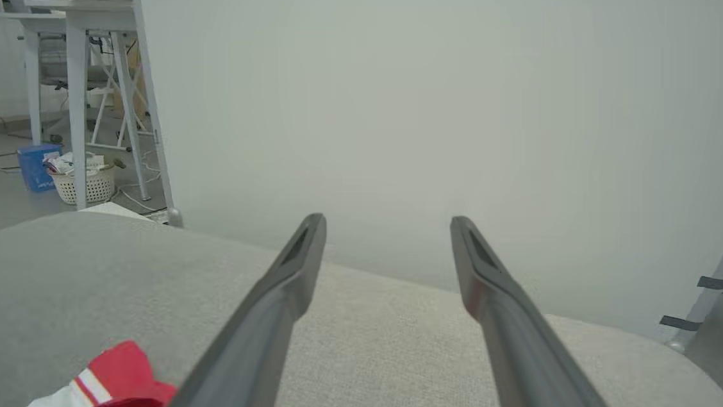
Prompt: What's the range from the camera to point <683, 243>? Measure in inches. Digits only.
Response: 18.6

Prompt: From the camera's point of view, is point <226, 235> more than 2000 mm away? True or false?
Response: False

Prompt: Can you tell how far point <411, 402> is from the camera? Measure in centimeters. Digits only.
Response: 28.9

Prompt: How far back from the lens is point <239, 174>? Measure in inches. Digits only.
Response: 29.5

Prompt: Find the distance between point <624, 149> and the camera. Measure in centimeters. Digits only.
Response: 45.6

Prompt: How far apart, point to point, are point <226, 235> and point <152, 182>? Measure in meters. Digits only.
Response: 1.174

